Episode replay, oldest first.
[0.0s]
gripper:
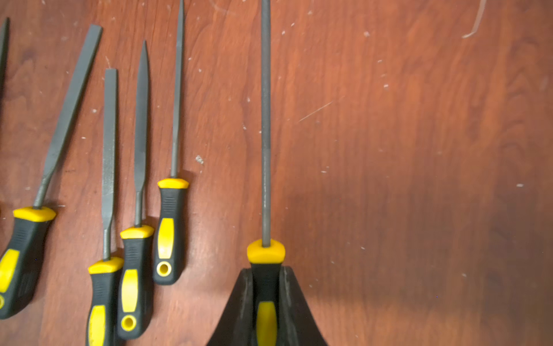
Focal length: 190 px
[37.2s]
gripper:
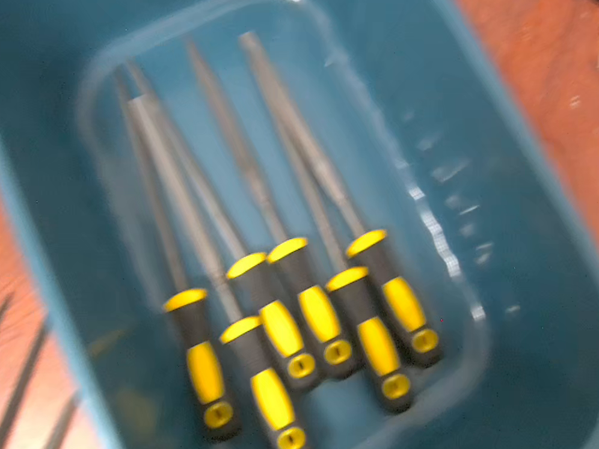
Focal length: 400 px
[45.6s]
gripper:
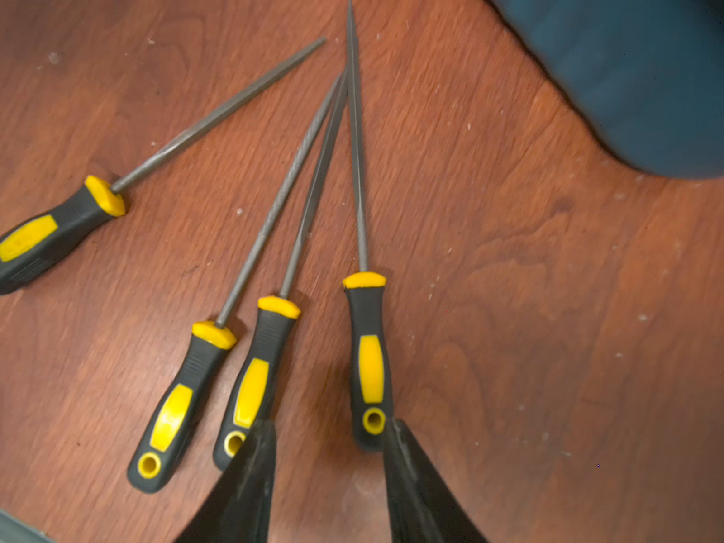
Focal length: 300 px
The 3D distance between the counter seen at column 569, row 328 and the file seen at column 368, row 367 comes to 89 mm.
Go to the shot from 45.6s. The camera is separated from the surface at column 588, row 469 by 133 mm.
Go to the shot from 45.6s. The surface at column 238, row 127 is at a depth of 131 mm.
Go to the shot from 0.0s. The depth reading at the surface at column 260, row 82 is 137 mm.
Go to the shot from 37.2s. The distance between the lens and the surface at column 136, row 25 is 210 mm.
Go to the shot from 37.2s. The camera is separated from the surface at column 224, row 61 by 208 mm.
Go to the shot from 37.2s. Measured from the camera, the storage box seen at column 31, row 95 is 175 mm away.
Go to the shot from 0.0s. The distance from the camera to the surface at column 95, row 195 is 127 mm.
